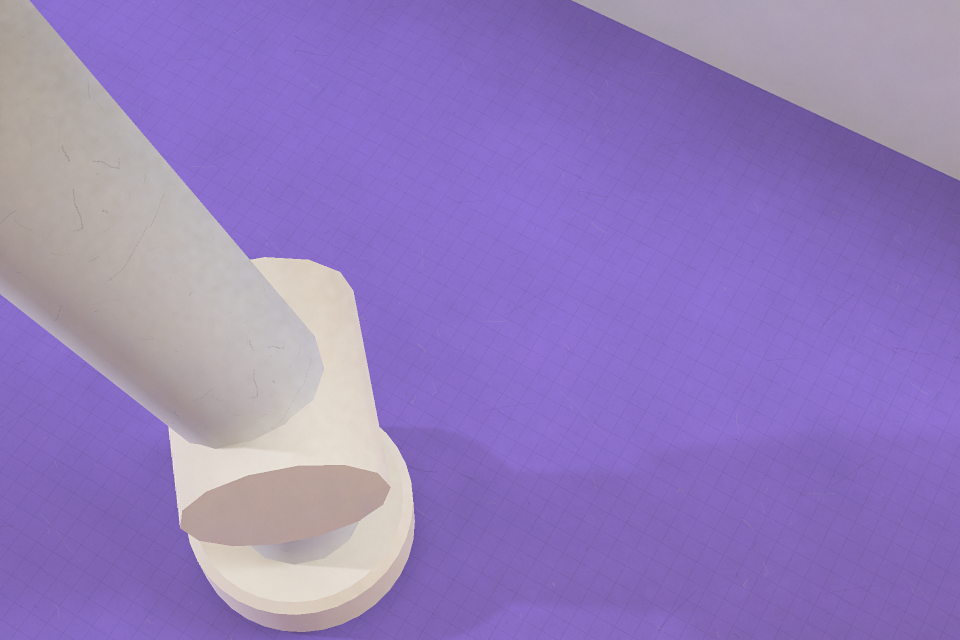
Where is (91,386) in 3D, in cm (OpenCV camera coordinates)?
(-17.9, 3.1, 65.4)

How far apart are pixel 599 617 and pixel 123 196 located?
0.335m

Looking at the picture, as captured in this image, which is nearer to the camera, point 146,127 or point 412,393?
point 412,393

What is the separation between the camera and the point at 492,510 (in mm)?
629

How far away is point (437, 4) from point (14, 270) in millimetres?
451

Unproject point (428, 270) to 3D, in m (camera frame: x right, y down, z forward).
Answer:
(-0.025, -0.024, 0.684)

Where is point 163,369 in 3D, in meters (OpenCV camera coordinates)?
(-0.090, 0.014, 0.404)

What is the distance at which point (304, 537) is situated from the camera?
519mm

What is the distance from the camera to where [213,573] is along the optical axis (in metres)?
0.581

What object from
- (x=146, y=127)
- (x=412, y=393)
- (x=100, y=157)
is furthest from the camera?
(x=146, y=127)

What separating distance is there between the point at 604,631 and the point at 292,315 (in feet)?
0.745

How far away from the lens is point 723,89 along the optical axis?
2.411ft

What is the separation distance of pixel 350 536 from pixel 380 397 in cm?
8.7

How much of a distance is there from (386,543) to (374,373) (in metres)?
0.100

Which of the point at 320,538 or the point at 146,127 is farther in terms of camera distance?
the point at 146,127

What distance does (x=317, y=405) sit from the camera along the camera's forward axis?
18.57 inches

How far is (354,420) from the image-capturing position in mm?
480

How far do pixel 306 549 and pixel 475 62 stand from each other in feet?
0.958

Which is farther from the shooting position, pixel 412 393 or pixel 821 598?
pixel 412 393

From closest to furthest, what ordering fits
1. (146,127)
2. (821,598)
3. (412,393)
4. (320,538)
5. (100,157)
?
(100,157) < (320,538) < (821,598) < (412,393) < (146,127)

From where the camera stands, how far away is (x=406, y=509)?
594 mm

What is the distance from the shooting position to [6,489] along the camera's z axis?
2.070 feet

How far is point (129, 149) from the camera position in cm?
34.9
